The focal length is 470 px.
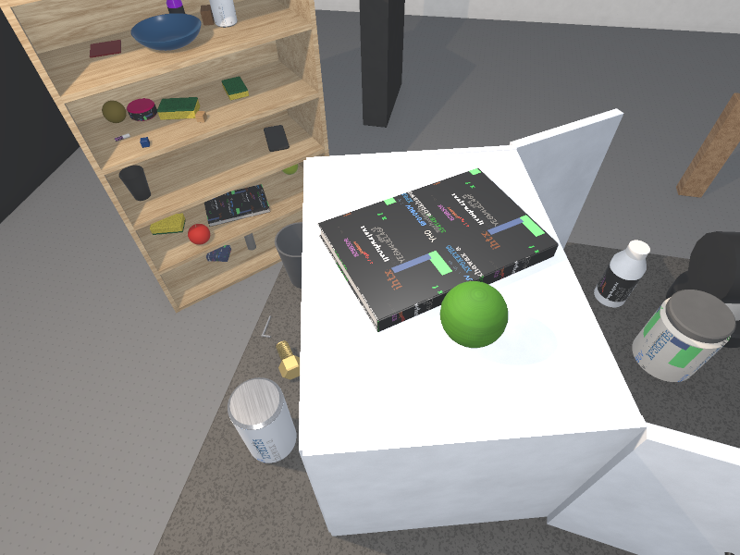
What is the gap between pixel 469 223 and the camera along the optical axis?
484 millimetres

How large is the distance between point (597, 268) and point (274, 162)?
1.208 metres

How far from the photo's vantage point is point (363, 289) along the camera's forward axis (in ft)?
1.413

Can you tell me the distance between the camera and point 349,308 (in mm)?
439

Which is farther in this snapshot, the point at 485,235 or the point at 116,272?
the point at 116,272

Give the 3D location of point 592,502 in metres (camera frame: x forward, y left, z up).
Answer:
(0.480, -0.228, -0.231)

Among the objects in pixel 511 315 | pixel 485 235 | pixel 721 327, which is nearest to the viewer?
pixel 511 315

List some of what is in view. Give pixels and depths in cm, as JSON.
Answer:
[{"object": "bolt", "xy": [289, 361], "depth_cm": 68.9}, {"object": "jar", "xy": [684, 335], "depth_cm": 62.1}, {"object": "ball", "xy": [474, 314], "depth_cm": 37.1}, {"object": "book", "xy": [432, 245], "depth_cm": 46.5}]

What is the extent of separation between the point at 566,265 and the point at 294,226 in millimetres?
458

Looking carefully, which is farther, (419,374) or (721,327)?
(721,327)

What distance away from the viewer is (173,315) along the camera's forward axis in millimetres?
1825

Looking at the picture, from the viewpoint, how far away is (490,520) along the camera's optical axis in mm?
571

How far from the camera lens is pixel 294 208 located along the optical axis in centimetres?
185.9

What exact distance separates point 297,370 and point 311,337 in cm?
29.0

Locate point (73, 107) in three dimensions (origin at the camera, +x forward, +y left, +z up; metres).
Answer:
(1.434, 0.909, 0.520)

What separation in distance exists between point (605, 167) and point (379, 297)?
2351mm

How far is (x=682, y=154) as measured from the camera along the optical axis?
7.978ft

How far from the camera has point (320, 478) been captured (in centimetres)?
39.6
